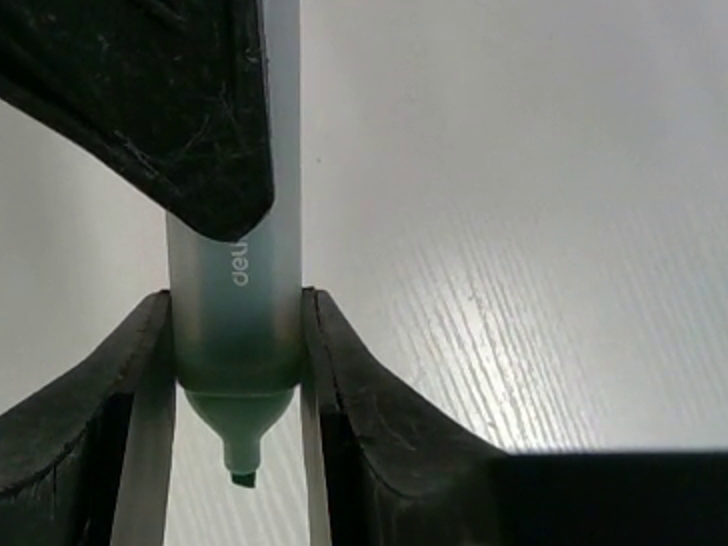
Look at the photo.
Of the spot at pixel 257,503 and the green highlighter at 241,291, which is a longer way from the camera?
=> The spot at pixel 257,503.
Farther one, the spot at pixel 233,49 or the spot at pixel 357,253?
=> The spot at pixel 357,253.
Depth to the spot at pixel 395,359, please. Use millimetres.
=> Around 322 mm.
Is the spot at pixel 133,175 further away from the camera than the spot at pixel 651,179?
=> No.
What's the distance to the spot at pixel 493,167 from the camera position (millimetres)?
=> Around 333 mm.
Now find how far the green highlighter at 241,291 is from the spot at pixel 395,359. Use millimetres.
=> Around 193 mm.
